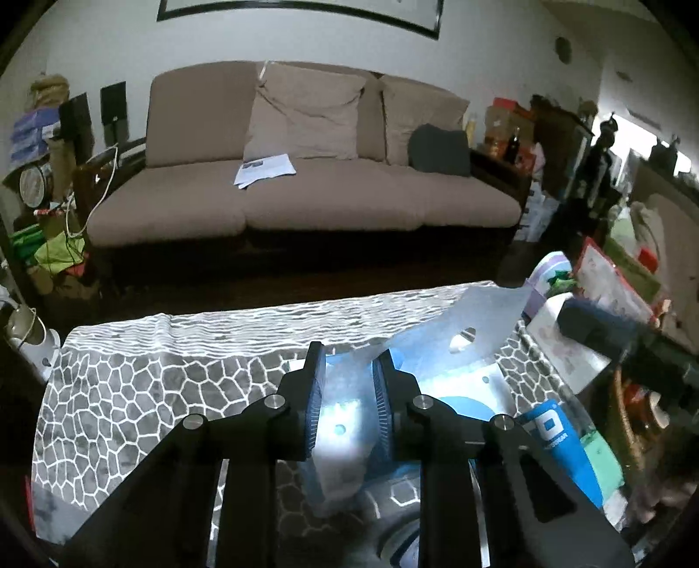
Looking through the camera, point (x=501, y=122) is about 1.489 m away.
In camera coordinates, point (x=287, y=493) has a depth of 0.210 m.
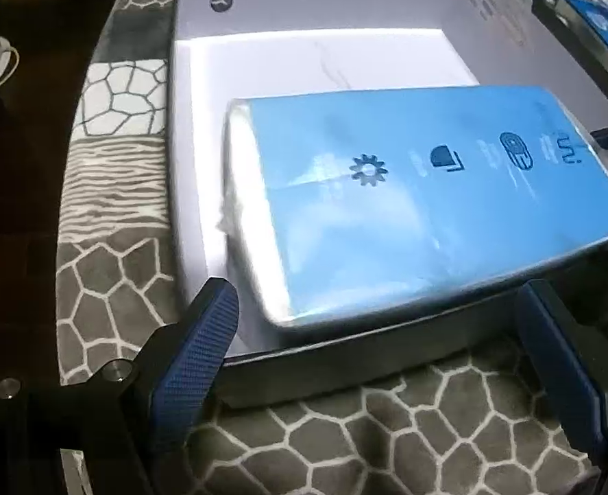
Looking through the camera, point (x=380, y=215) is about 0.136 m away.
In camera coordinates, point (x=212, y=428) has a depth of 0.226 m.
